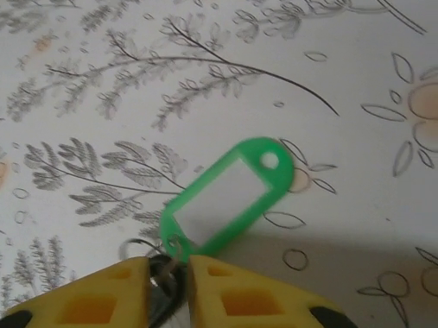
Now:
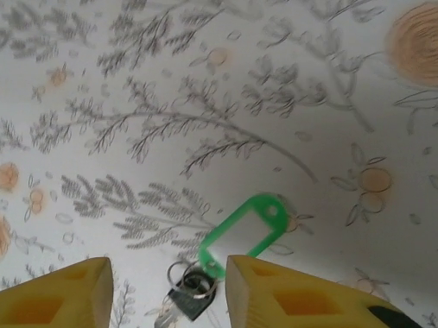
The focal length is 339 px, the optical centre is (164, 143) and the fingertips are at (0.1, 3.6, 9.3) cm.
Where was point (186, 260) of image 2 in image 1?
[148, 241]
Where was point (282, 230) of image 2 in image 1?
[285, 189]
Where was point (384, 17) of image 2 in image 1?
out of view
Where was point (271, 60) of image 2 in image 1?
out of view
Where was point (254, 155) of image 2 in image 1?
[247, 91]
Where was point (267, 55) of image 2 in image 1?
out of view
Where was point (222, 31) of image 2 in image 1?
out of view
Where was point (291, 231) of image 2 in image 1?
[301, 191]
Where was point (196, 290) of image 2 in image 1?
[156, 283]
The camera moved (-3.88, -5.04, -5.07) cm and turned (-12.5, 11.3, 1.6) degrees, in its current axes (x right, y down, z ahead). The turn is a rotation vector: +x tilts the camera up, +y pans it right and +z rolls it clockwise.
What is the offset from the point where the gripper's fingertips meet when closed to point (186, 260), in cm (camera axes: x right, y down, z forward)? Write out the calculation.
Match in image 1: (148, 241)
Lens distortion: small
With the camera's turn undone = (148, 241) rotated by (12.5, -11.3, -1.6) degrees = (83, 167)
Disparity in x = 83 − 186 = -103 px
Pixels from centre = 83 − 164 = -81 px
Depth = (focal length × move right − pixels from centre × move ahead) ÷ disparity = (339 × (-3.88) − (-81) × (-5.07)) ÷ (-103) = (-1315.32 − 410.67) ÷ (-103) = -1725.99 ÷ (-103) = 16.8 cm
Right of the camera = (x − centre x) × depth ÷ focal length = (186 − 164) × 16.8 ÷ 339 = 1.1 cm
Down from the camera = (y − centre y) × depth ÷ focal length = (260 − 143) × 16.8 ÷ 339 = 5.8 cm
From the fingertips = (right, down, depth) − fingertips = (1.1, 5.8, 16.8) − (0.1, 3.6, 9.3) = (1.0, 2.2, 7.5) cm
Between the fingers? no
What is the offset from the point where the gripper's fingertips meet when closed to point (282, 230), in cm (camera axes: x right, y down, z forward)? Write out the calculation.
Match in image 1: (285, 189)
Lens distortion: small
With the camera's turn undone = (285, 189) rotated by (12.5, -11.3, -1.6) degrees = (213, 112)
Disparity in y = 112 − 230 = -118 px
Pixels from centre = 112 − 143 = -31 px
Depth = (focal length × move down − pixels from centre × move ahead) ÷ disparity = (339 × (-5.04) − (-31) × (-5.07)) ÷ (-118) = (-1708.56 − 157.17) ÷ (-118) = -1865.73 ÷ (-118) = 15.8 cm
Right of the camera = (x − centre x) × depth ÷ focal length = (282 − 164) × 15.8 ÷ 339 = 5.5 cm
Down from the camera = (y − centre y) × depth ÷ focal length = (230 − 143) × 15.8 ÷ 339 = 4.1 cm
From the fingertips = (right, down, depth) − fingertips = (5.5, 4.1, 15.8) − (0.1, 3.6, 9.3) = (5.4, 0.5, 6.5) cm
Between the fingers? no
